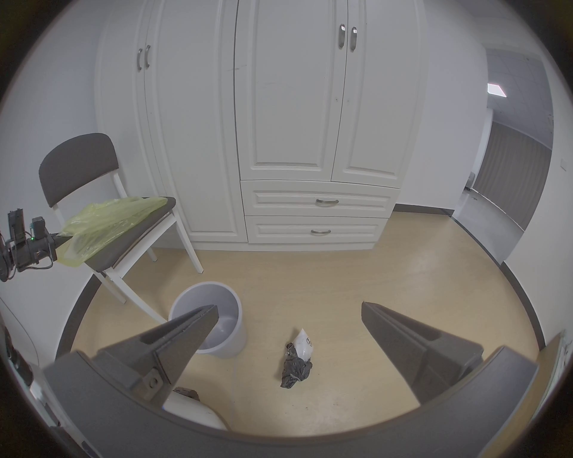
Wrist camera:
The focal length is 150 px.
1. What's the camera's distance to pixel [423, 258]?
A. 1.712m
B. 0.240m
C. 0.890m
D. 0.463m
C
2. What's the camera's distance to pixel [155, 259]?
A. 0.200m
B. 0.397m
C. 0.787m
C
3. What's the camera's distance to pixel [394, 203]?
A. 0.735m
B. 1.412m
A
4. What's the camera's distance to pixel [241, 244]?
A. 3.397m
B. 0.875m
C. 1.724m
B
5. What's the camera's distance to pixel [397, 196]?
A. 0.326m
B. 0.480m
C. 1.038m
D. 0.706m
D
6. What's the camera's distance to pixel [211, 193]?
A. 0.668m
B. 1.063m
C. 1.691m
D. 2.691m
A
